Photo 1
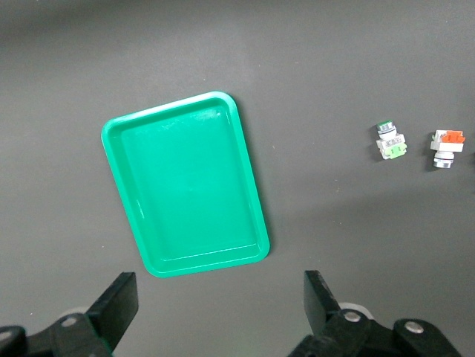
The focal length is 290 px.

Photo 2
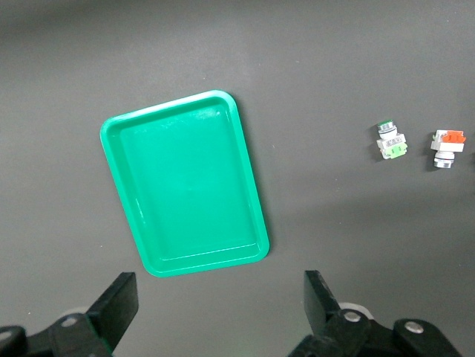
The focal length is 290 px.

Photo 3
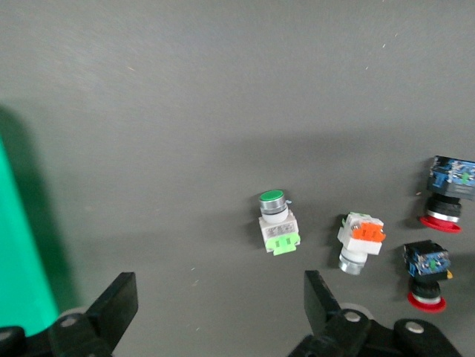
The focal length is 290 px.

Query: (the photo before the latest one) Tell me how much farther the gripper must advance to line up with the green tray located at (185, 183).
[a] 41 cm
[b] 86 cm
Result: a
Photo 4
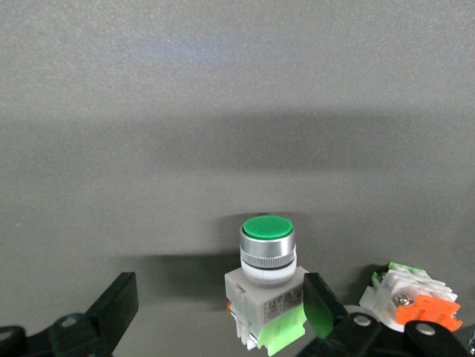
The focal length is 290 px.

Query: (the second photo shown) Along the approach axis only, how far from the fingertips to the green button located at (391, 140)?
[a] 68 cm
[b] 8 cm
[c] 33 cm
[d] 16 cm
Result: c
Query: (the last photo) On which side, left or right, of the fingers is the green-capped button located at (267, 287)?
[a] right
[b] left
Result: a
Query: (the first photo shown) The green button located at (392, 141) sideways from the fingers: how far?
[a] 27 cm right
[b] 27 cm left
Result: a
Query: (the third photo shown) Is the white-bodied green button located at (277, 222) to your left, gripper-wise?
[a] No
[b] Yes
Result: a
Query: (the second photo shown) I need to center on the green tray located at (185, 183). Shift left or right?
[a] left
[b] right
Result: a
